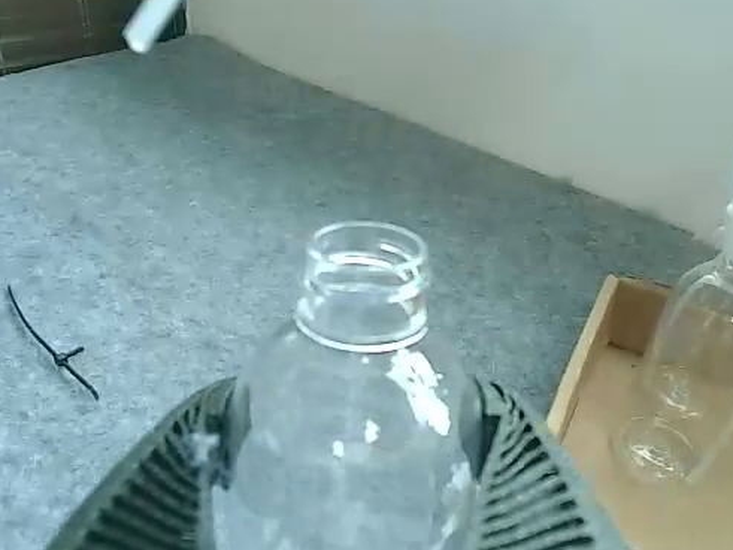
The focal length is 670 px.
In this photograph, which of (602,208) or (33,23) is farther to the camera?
(33,23)

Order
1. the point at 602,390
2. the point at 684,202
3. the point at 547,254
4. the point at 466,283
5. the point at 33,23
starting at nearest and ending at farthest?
the point at 602,390 < the point at 466,283 < the point at 547,254 < the point at 684,202 < the point at 33,23

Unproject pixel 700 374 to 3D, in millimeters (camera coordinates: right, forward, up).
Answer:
(134, 270, -40)

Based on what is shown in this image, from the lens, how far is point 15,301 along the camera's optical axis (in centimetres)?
35.1

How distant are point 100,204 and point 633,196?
1.180ft

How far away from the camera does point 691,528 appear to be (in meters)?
0.261

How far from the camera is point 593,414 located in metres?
0.307

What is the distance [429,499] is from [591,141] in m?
0.416

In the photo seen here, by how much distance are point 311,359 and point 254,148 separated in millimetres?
430

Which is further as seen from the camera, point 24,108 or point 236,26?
point 236,26

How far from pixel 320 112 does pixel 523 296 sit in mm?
278

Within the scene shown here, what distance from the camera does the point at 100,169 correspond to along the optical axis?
18.74 inches

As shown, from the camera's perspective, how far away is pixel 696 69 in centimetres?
41.1

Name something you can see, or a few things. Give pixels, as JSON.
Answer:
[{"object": "black zip tie", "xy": [57, 356]}, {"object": "clear open-necked bottle", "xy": [357, 447]}, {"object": "box wall", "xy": [594, 357]}]

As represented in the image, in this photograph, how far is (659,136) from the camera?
44.2 cm

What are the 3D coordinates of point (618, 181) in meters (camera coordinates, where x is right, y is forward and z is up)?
(0.178, 0.472, 0.066)

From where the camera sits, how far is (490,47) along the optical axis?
49.7cm

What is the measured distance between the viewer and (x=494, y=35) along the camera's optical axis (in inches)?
19.34
